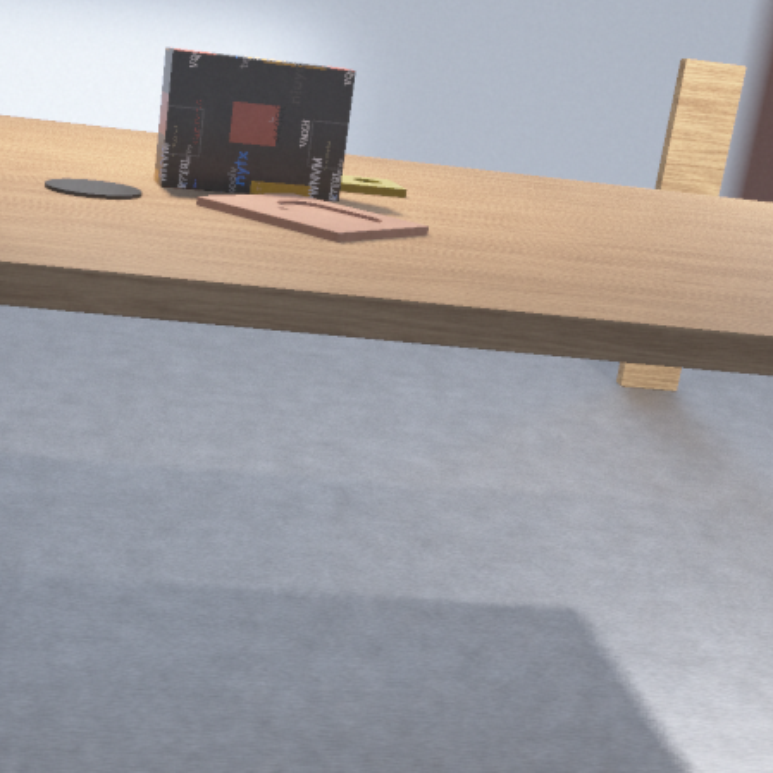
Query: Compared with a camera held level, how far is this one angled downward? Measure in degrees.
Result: 16°.
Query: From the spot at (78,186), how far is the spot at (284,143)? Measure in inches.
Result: 9 inches.
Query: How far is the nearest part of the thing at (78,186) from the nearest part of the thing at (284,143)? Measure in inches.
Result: 2 inches.
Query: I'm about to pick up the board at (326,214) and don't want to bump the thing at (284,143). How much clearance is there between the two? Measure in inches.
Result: 1 inch.
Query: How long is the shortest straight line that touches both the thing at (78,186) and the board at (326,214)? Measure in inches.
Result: 2 inches.
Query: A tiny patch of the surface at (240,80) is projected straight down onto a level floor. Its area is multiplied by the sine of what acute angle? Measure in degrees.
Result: 0°.
